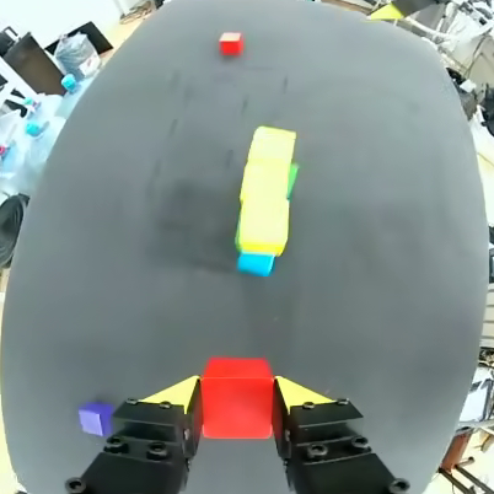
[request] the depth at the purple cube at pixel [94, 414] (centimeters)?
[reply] 22.3 centimeters
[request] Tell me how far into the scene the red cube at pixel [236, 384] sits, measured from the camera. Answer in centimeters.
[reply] 9.9 centimeters
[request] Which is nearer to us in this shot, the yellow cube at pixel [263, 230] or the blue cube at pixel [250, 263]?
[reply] the yellow cube
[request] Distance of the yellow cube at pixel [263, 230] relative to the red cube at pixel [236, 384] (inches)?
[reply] 4.1 inches
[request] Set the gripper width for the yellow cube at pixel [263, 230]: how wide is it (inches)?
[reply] 1.3 inches
